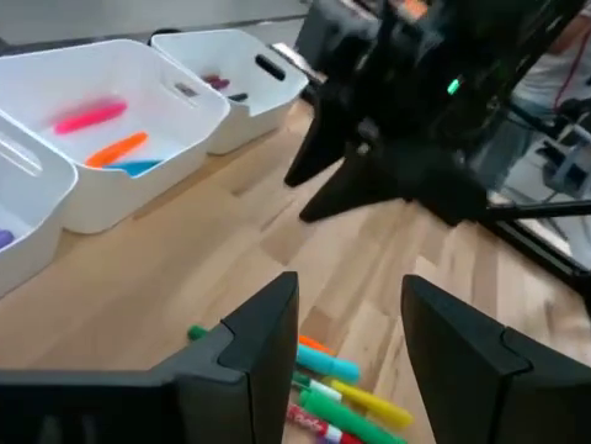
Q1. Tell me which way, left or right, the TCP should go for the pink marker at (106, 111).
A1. left

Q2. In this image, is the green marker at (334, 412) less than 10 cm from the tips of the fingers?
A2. no

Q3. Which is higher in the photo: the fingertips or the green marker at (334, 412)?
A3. the fingertips

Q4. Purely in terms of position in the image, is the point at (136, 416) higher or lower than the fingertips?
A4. lower

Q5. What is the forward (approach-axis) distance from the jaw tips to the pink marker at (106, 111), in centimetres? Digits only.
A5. 35.1

